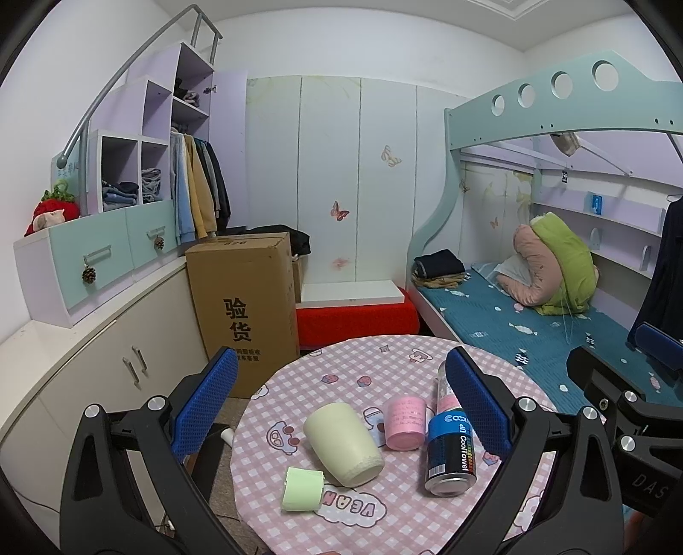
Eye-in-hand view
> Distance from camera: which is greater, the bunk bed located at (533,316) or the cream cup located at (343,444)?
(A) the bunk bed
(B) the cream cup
(A)
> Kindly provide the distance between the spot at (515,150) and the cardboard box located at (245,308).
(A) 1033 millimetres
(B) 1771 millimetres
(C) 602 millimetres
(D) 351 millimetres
(B)
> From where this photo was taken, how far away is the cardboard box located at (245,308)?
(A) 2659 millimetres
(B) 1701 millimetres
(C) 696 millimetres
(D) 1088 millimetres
(D)
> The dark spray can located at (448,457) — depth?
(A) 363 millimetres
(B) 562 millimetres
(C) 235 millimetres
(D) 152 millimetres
(C)
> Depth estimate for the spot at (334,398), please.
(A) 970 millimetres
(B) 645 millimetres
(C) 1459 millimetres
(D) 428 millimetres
(D)
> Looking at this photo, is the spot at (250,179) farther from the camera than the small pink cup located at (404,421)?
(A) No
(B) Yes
(B)
